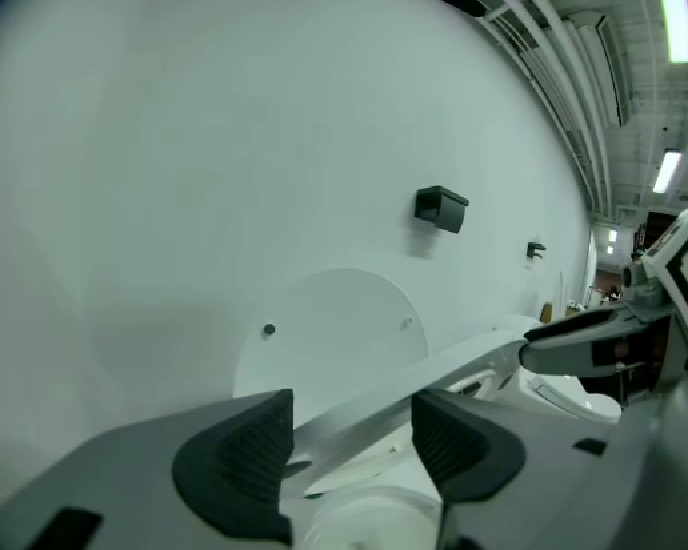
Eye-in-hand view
- Compare the depth of point (434, 191) and point (188, 176); which is closer to the camera?
- point (188, 176)
- Tell me whether point (423, 161) is closer to the camera than point (324, 320).
- no
- is point (379, 135) nearer to camera compared to point (504, 326)
- yes
- How far does point (470, 225) lie from the point of view of this shot? (Unit: inches)
- ~31.9 inches
